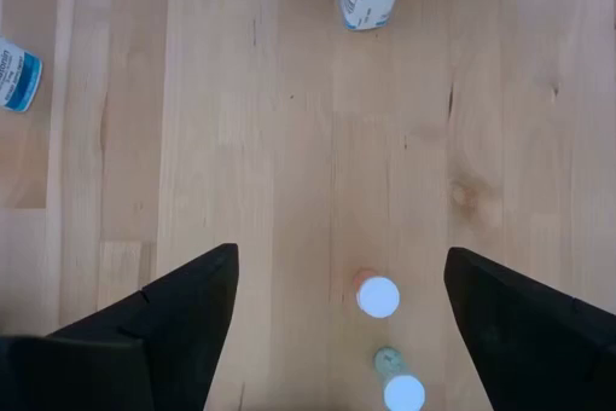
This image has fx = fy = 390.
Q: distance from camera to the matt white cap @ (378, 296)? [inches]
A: 10.0 in
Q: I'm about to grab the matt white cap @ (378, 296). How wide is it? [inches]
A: 1.1 in
